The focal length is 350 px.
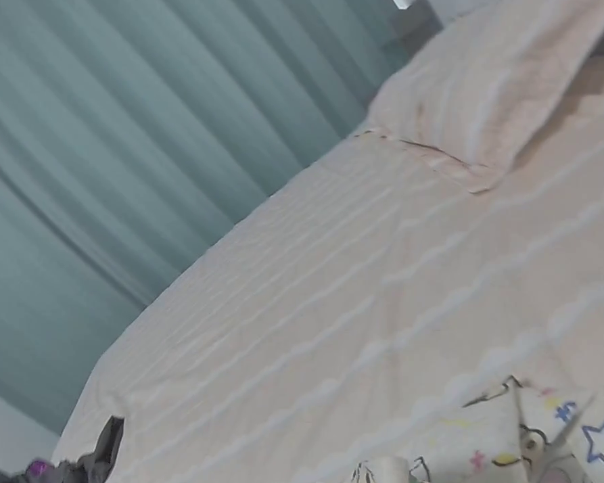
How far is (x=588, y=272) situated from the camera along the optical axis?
7.55 inches

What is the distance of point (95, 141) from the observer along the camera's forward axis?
1.504 meters

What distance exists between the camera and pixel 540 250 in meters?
0.241

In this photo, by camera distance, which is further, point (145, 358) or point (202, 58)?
point (202, 58)

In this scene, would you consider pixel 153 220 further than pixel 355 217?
Yes

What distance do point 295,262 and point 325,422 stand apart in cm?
34.2

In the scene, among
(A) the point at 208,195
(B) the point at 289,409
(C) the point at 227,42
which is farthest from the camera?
(A) the point at 208,195

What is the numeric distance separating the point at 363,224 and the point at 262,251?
0.326 metres

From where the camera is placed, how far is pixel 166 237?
5.456 feet

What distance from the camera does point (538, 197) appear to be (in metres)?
0.293

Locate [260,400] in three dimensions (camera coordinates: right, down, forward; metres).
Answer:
(-0.049, 0.164, 0.350)

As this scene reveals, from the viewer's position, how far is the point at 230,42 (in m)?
1.383

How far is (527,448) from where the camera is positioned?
0.119 m

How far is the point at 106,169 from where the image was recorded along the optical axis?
154.9cm

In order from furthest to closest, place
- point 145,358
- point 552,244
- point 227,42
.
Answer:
1. point 227,42
2. point 145,358
3. point 552,244

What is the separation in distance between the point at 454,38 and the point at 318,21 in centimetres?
85.6

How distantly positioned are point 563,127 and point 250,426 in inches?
20.09

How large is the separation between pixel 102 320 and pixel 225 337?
1.600 meters

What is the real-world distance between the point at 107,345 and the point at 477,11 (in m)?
2.169

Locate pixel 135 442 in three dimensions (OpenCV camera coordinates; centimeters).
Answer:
(-29.9, 31.6, 51.8)

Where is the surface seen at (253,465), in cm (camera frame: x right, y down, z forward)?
(-5.4, 19.8, 28.0)

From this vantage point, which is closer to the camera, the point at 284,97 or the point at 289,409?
the point at 289,409

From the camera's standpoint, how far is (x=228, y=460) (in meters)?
0.310
